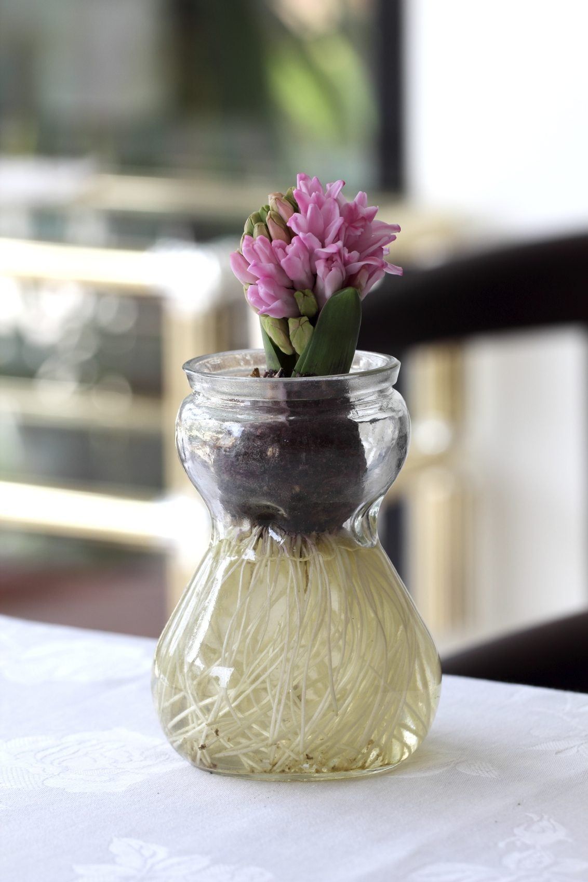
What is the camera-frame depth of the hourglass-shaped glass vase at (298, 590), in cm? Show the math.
Edge pixels: (258, 350), (258, 777)
Actual size parallel to the image plane ≈ 13.9 cm
Apparent size = 777 - 350 = 427 px
Focal length ≈ 2750 px
Depth = focal length × actual size / apparent size = 2750 × 13.9 / 427 = 89.5 cm
